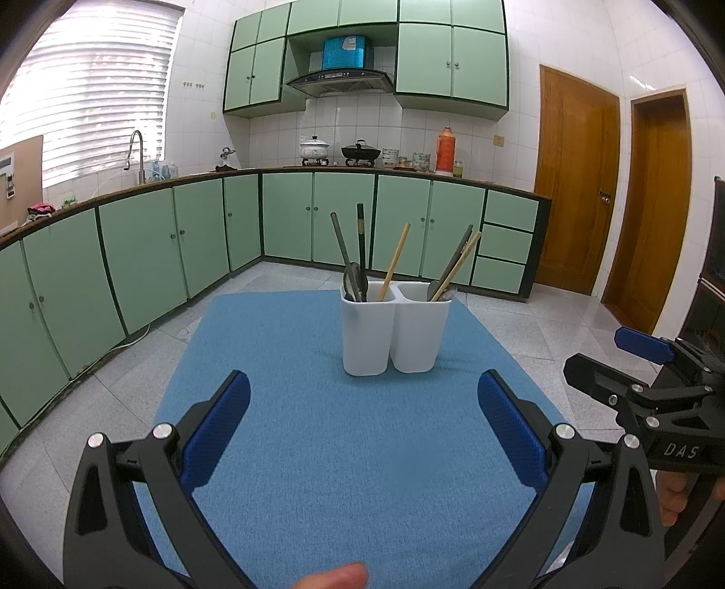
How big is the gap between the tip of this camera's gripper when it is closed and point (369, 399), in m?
0.250

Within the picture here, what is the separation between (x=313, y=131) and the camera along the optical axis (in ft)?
7.198

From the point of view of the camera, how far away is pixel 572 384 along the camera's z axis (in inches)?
4.54

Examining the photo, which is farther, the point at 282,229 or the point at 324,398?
the point at 282,229

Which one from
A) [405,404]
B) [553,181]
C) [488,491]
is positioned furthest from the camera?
[553,181]

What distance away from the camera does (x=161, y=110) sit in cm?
126.2

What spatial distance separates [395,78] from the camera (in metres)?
1.472

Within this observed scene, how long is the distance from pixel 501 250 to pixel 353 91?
179.7 centimetres

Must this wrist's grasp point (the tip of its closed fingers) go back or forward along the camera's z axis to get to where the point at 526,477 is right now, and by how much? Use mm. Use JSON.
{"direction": "back", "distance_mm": 70}

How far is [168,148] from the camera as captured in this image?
1.481 meters

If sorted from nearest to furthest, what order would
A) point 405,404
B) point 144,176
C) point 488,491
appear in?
point 488,491 → point 405,404 → point 144,176

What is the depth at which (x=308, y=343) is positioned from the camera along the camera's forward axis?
1.514ft

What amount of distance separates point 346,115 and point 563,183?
1972 millimetres

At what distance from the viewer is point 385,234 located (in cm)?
189.8

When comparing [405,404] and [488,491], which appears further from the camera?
[405,404]

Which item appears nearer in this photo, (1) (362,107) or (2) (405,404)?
(2) (405,404)

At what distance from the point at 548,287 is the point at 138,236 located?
3041mm

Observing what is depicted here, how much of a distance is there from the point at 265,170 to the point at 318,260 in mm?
844

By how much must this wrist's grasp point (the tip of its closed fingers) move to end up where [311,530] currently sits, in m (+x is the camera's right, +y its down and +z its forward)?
(-0.049, 0.183, 0.060)

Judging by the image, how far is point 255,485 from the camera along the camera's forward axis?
0.742 feet

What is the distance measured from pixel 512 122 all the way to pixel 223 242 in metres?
2.429

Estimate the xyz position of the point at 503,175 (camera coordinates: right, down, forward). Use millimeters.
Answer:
(1145, -1011, 1943)

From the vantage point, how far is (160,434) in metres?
0.057

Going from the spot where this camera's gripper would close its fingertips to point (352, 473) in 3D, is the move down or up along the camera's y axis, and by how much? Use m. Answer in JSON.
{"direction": "down", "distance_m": 0.152}

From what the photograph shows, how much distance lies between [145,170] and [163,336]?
1169 mm

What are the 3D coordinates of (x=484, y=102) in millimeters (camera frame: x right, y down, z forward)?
(796, -1303, 1393)

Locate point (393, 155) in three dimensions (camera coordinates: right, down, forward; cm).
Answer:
(20.3, -98.5, 174.3)
